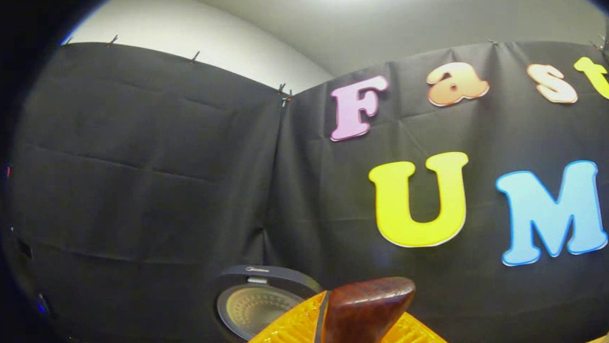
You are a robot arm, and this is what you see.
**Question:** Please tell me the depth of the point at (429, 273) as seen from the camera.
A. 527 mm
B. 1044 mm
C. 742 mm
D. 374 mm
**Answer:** A

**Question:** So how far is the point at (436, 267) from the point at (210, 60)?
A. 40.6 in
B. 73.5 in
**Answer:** B

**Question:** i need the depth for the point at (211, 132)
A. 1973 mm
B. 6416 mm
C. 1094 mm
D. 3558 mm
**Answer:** C

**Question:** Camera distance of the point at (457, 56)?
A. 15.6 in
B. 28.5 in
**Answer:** B

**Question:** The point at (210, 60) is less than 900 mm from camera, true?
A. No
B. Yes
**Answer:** A

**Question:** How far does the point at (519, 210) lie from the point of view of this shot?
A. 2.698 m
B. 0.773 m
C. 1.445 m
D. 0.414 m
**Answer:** D

